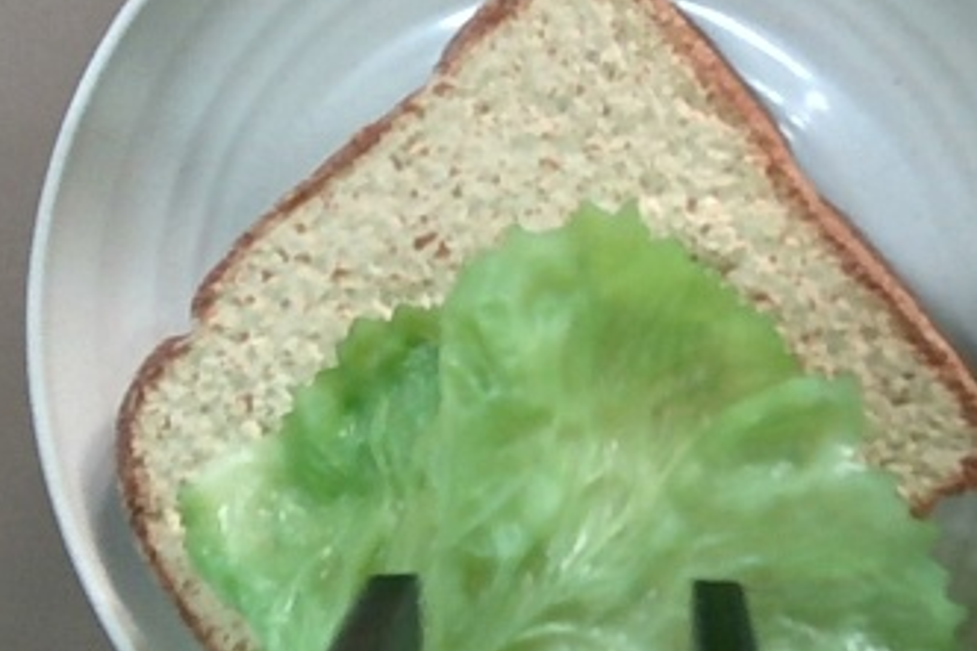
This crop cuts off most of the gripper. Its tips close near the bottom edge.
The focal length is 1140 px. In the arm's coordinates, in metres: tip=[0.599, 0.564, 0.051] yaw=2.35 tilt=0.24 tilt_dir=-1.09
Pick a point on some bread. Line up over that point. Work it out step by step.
Bread: at (578, 92)
Where the gripper would land: (560, 645)
Error right in the picture ≈ -0.004 m
Error up in the picture ≈ 0.081 m
Picture right, in the arm's axes = (cos(yaw), sin(yaw)) = (cos(2.35), sin(2.35)) = (-0.703, 0.711)
Picture up, in the arm's axes = (-sin(yaw), cos(yaw)) = (-0.711, -0.703)
Move = error right · picture right + error up · picture up = -0.004 · (-0.703, 0.711) + 0.081 · (-0.711, -0.703) = (-0.055, -0.060) m
New position = tip + move = (0.599, 0.564) + (-0.055, -0.060) = (0.544, 0.504) m
Length of the move = √((-0.055)² + (-0.060)²) = 0.081 m
Lined up before the move (within 0.02 m)? 0.081 ≥ 0.02, so no
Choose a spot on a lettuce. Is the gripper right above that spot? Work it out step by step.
Lettuce: at (590, 434)
Where the gripper would land: (560, 645)
Error right in the picture ≈ 0.003 m
Error up in the picture ≈ 0.028 m
Picture right, in the arm's axes = (cos(yaw), sin(yaw)) = (cos(2.35), sin(2.35)) = (-0.703, 0.711)
Picture up, in the arm's axes = (-sin(yaw), cos(yaw)) = (-0.711, -0.703)
Move = error right · picture right + error up · picture up = 0.003 · (-0.703, 0.711) + 0.028 · (-0.711, -0.703) = (-0.022, -0.018) m
New position = tip + move = (0.599, 0.564) + (-0.022, -0.018) = (0.577, 0.546) m
Length of the move = √((-0.022)² + (-0.018)²) = 0.028 m
Lined up (within 0.02 m)? 0.028 ≥ 0.02, so no
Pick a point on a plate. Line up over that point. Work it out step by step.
Plate: at (931, 95)
Where the gripper would land: (560, 645)
Error right in the picture ≈ 0.053 m
Error up in the picture ≈ 0.080 m
Picture right, in the arm's axes = (cos(yaw), sin(yaw)) = (cos(2.35), sin(2.35)) = (-0.703, 0.711)
Picture up, in the arm's axes = (-sin(yaw), cos(yaw)) = (-0.711, -0.703)
Move = error right · picture right + error up · picture up = 0.053 · (-0.703, 0.711) + 0.080 · (-0.711, -0.703) = (-0.094, -0.019) m
New position = tip + move = (0.599, 0.564) + (-0.094, -0.019) = (0.505, 0.545) m
Length of the move = √((-0.094)² + (-0.019)²) = 0.096 m
Lined up before the move (within 0.02 m)? 0.096 ≥ 0.02, so no
